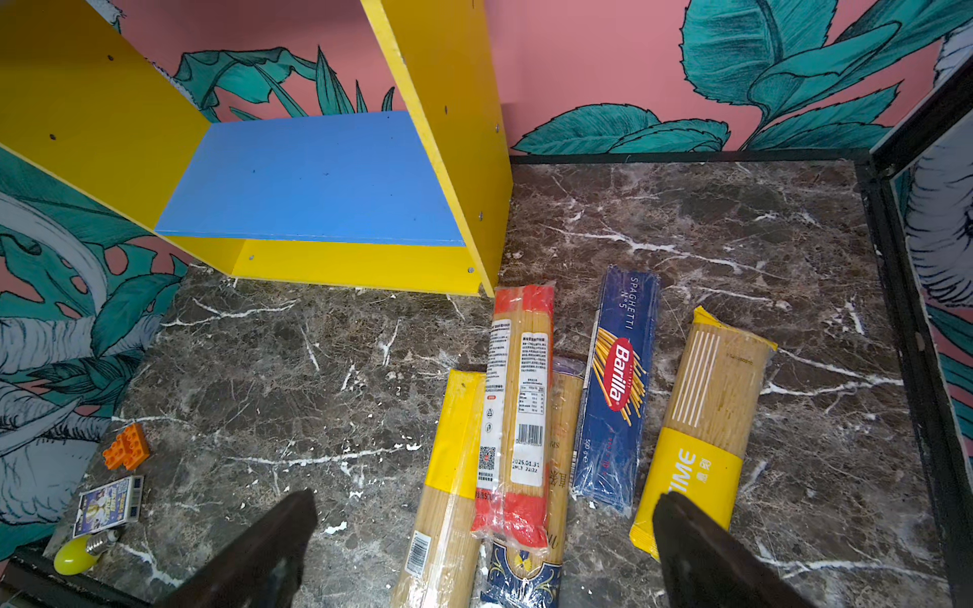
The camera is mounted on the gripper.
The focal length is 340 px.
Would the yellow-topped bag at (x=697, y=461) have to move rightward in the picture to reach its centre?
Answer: No
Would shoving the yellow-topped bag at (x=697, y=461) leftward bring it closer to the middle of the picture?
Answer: Yes
